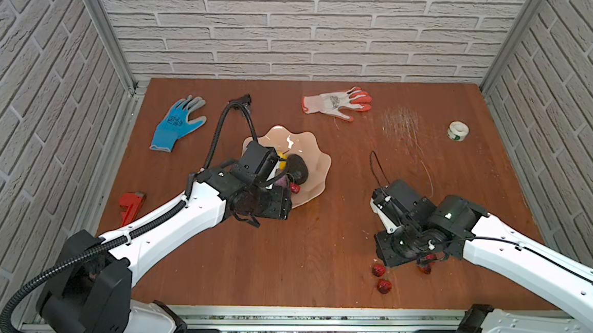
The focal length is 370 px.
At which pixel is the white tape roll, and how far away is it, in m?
(458, 131), 1.101 m
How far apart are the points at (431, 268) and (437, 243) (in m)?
0.363
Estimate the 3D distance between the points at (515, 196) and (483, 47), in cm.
47.0
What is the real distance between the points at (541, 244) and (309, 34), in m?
0.830
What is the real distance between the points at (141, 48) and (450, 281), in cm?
107.7
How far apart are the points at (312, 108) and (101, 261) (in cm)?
80.0
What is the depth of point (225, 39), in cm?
115.2
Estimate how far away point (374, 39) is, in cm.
116.0
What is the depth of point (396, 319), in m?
0.824
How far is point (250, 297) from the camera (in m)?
0.825
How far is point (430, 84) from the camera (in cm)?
129.0
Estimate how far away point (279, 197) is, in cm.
75.7
